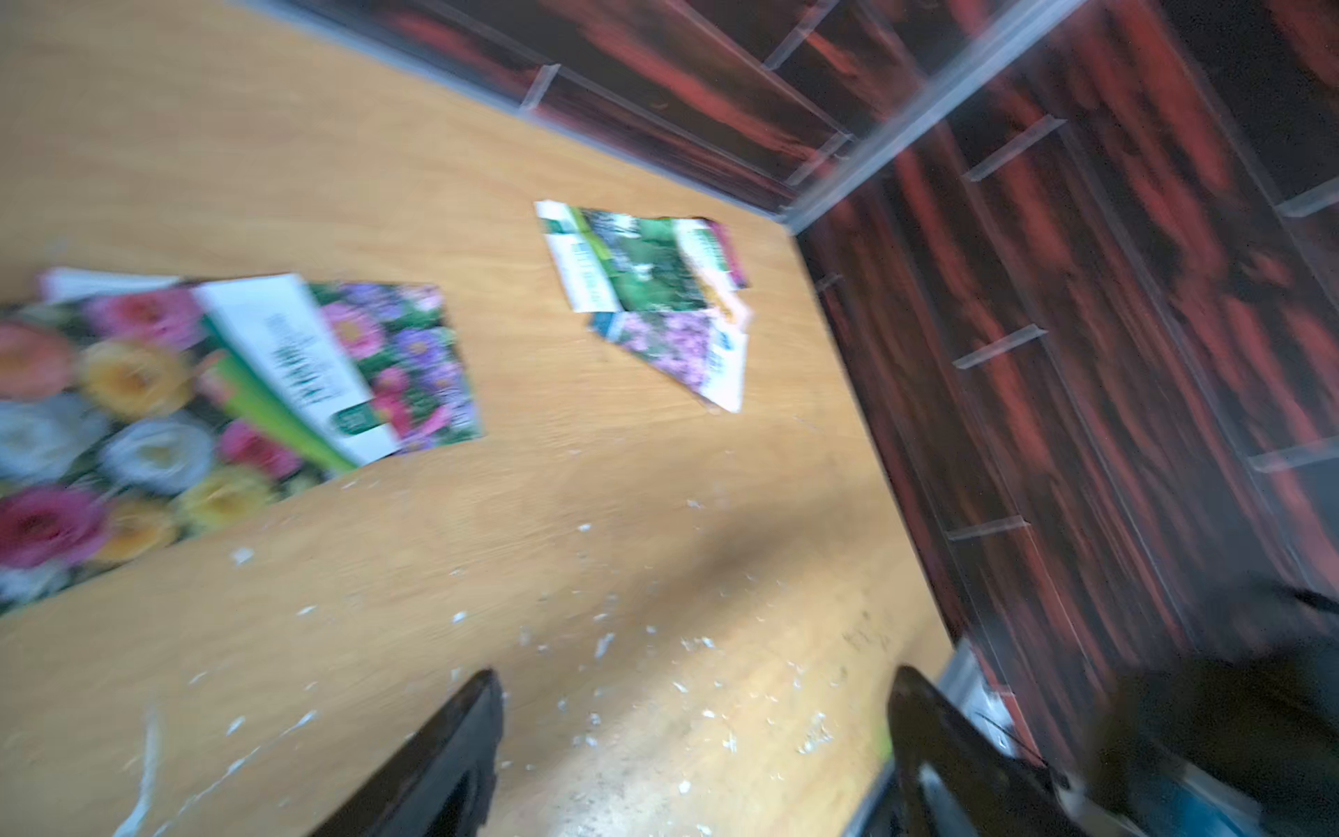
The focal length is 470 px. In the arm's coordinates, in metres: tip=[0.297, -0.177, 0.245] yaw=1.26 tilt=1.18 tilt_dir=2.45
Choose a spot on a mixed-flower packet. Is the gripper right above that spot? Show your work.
Mixed-flower packet: pixel (217, 406)
Where the gripper would land: (386, 720)
Gap right in the image ≈ -0.120 m
Gap up in the image ≈ 0.131 m
Image right, in the arm's axes = (cos(yaw), sin(yaw)) = (cos(1.26), sin(1.26)) = (0.306, 0.952)
Image up, in the arm's axes = (-sin(yaw), cos(yaw)) = (-0.952, 0.306)
Move = gap right · image right + gap up · image up = -0.120 · (0.306, 0.952) + 0.131 · (-0.952, 0.306) = (-0.161, -0.074) m
Goal = tip + move = (0.297, -0.177) + (-0.161, -0.074) = (0.136, -0.251) m
Distance to move = √((-0.161)² + (-0.074)²) = 0.177 m
Lined up (within 0.02 m)? 0.177 ≥ 0.02, so no
